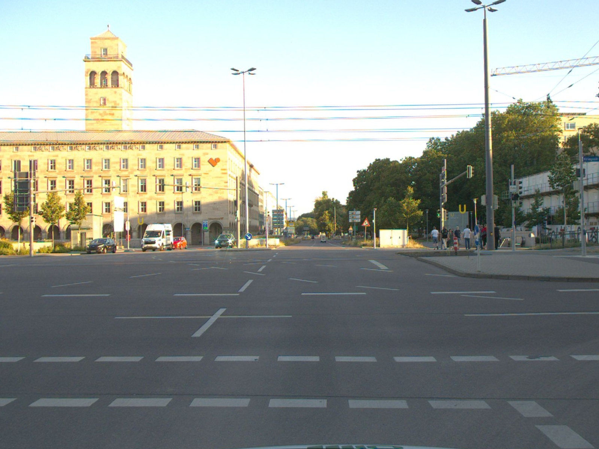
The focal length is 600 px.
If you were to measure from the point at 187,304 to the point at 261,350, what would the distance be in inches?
199

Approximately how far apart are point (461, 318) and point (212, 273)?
11308mm

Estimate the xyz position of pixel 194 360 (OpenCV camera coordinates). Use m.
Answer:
(-1.23, 1.51, 7.11)

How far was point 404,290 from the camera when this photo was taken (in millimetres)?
13915

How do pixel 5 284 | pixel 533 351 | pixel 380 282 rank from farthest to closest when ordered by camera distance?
1. pixel 5 284
2. pixel 380 282
3. pixel 533 351

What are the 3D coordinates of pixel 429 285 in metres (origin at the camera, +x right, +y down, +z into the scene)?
(3.26, 1.45, 15.02)

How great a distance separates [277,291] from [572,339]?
7649 millimetres

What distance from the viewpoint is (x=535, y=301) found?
11.6 meters

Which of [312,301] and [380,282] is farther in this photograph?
[380,282]

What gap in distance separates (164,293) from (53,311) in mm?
3233

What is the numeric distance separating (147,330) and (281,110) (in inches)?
747

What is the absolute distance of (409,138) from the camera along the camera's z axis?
98.6 ft

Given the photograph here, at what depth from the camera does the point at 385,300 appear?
12.3 m

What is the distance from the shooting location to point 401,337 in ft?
27.5

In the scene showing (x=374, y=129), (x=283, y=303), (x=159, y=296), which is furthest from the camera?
(x=374, y=129)

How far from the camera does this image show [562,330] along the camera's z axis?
28.1 feet

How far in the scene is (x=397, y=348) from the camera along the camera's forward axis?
7.63 m

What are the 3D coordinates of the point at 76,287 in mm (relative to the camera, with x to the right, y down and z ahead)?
(-5789, 1576, 16004)

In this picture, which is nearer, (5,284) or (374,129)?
(5,284)

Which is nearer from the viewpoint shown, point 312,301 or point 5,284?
point 312,301

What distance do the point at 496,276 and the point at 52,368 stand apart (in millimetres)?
12555

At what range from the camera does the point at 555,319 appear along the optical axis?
377 inches

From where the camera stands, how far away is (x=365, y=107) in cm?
2690
